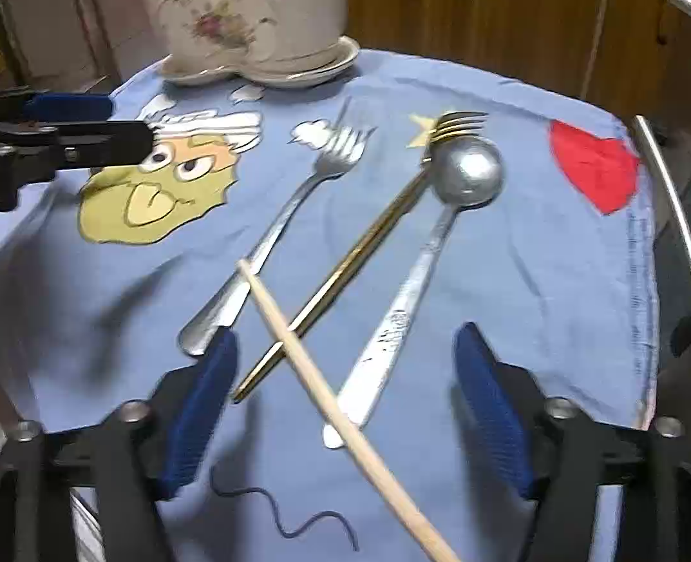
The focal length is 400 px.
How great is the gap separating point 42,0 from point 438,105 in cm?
90.7

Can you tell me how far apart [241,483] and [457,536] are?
2.88 inches

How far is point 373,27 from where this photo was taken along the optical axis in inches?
38.16

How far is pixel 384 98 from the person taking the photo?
0.26 meters

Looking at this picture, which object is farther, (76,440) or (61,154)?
(61,154)

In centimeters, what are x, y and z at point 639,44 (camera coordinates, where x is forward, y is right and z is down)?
(48.1, 55.2, -41.5)

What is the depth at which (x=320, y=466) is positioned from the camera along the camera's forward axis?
12.5 centimetres

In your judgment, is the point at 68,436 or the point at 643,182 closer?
the point at 68,436

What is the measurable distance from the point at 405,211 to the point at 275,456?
0.13m

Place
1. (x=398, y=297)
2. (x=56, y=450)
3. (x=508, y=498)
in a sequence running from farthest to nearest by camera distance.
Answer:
1. (x=398, y=297)
2. (x=508, y=498)
3. (x=56, y=450)

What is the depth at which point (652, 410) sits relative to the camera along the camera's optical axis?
12.3cm

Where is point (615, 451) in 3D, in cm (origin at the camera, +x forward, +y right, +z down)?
(6.6, 5.8, 3.9)

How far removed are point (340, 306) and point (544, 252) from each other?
9.9 cm

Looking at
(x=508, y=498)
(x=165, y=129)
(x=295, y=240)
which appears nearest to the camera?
(x=508, y=498)

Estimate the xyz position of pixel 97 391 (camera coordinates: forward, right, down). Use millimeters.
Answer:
(142, -106, 51)

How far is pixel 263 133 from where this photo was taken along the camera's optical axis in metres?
0.25

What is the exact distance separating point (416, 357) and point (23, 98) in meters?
0.24

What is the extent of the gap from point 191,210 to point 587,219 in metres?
0.22

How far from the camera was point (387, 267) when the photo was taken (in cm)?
17.5

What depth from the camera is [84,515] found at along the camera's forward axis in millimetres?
107

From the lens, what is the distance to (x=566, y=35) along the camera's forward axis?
778 mm

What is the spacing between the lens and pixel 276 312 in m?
0.16

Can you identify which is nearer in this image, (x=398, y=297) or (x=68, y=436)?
(x=68, y=436)
